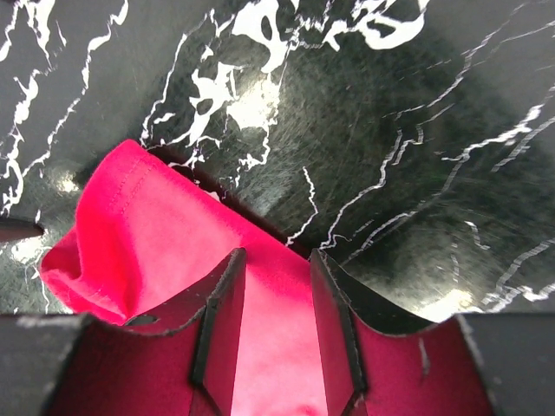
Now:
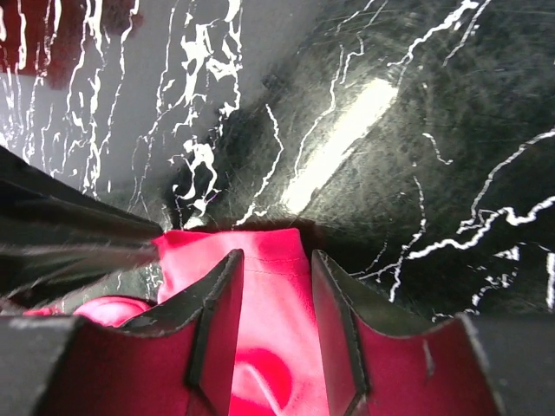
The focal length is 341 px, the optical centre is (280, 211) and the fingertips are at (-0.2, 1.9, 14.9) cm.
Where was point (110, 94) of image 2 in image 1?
[57, 107]
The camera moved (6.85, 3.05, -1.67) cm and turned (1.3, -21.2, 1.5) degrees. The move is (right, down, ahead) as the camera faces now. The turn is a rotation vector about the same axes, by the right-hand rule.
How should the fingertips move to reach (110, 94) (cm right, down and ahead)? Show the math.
Match in image 1: (57, 107)
Lens distortion: small
Without the rotation = (57, 107) rotated by (-1.3, 21.2, -1.5) degrees = (206, 133)
Shift in x = 206 - 110 = 96 px
Pixels from centre = 206 - 280 = -74 px
Depth = (focal length * move right - pixels from centre * move ahead) / shift = (341 * 6.85 - (-74) * (-1.67)) / 96 = (2335.85 - 123.58) / 96 = 2212.27 / 96 = 23.0 cm
Right of the camera ~ -11.6 cm
Down from the camera ~ -8.1 cm
Offset = (right, down, depth) - fingertips = (-11.6, -8.1, 23.0) - (-0.2, 1.9, 14.9) = (-11.4, -10.0, 8.1) cm
Between the fingers? no
